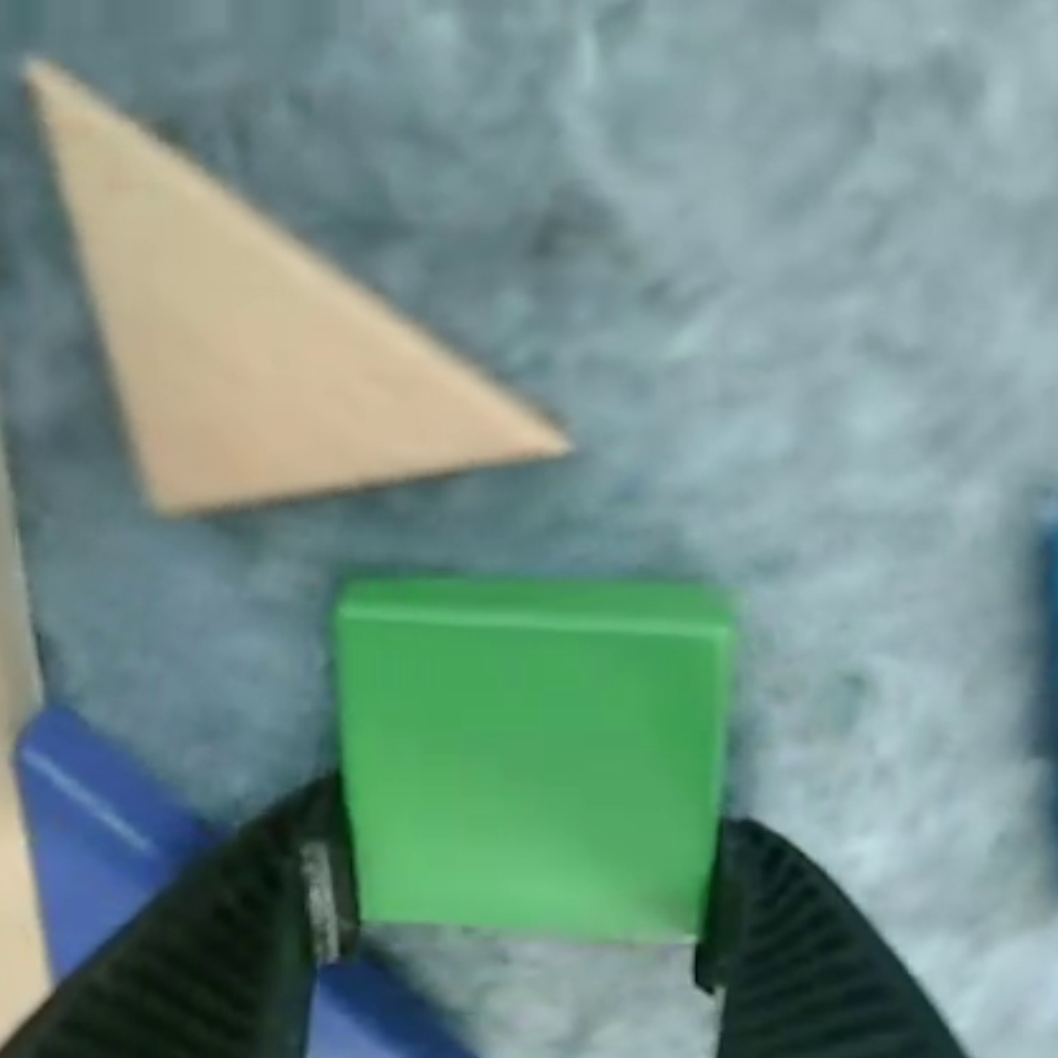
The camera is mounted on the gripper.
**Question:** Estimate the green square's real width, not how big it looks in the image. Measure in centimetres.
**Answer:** Around 3.5 cm across.

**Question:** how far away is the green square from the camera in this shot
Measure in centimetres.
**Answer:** It's roughly 10.3 cm from the lens.

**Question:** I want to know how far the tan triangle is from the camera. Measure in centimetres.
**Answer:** The tan triangle sits about 8.9 cm away.

